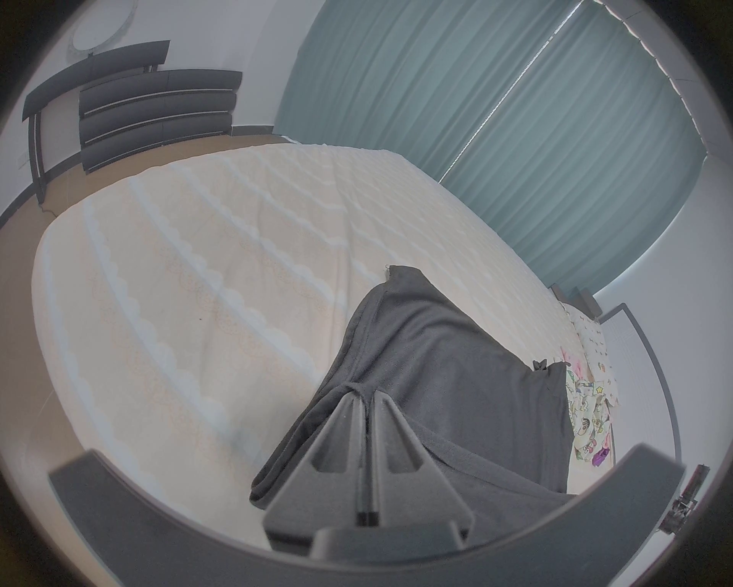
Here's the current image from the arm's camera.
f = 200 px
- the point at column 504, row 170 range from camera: 41.7 in
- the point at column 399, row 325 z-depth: 8.9 in
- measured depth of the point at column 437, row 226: 20.2 in
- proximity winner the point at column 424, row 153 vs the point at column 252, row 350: The point at column 252, row 350
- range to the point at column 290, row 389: 5.7 in
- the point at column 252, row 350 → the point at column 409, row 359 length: 5.8 in
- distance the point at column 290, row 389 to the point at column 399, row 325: 5.3 in
